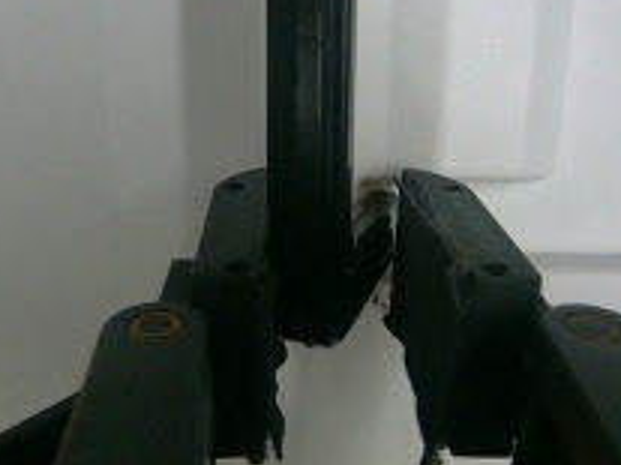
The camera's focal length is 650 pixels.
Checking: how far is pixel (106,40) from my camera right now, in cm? Approx. 11.9 centimeters
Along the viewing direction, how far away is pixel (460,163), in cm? Approx. 11.3 centimeters
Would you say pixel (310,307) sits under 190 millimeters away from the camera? Yes
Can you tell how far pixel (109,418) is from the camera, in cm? Approx. 6.0 centimeters
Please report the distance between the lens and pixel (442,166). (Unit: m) Approx. 0.109 meters
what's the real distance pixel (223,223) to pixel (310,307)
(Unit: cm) Approx. 1.6 centimeters
